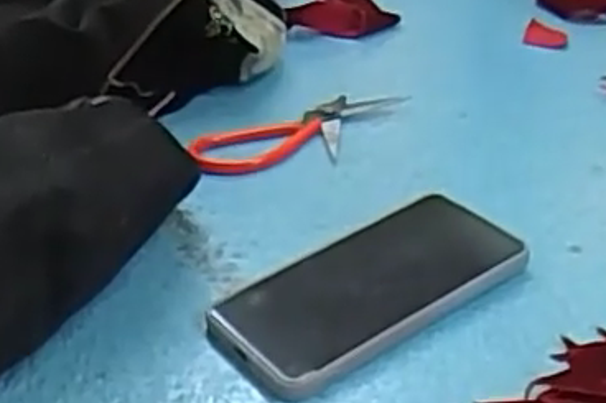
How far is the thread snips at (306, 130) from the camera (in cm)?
69.5
